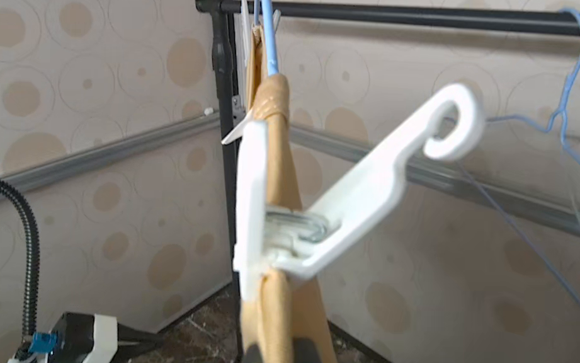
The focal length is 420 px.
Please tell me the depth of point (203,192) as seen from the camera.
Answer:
Roughly 41.9 inches
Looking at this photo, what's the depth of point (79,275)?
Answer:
Roughly 34.6 inches
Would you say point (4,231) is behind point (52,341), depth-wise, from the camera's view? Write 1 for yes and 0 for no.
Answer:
1
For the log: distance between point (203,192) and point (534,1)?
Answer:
Roughly 31.1 inches
